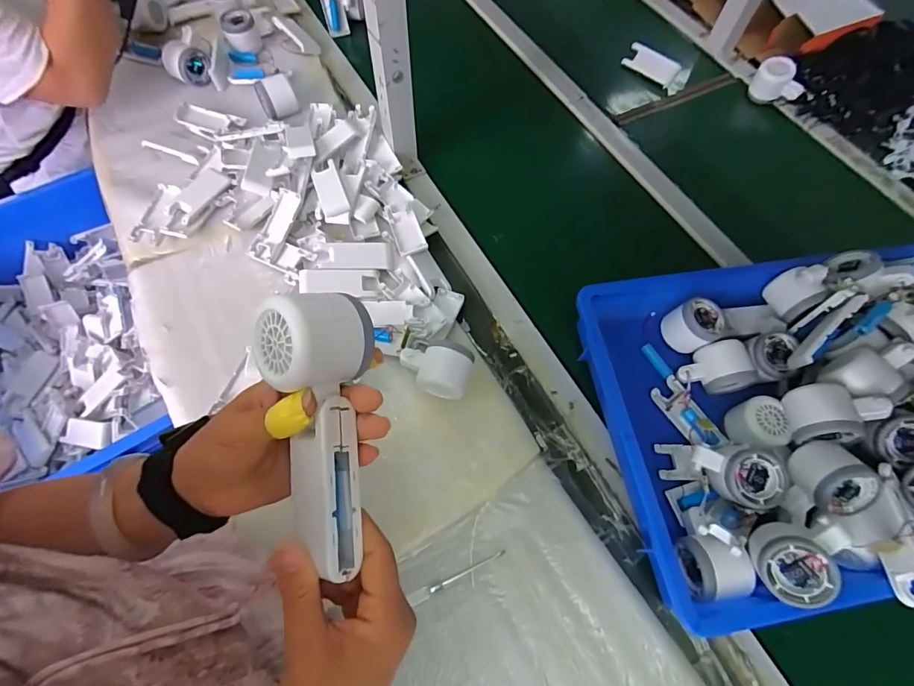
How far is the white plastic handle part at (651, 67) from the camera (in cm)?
83.0
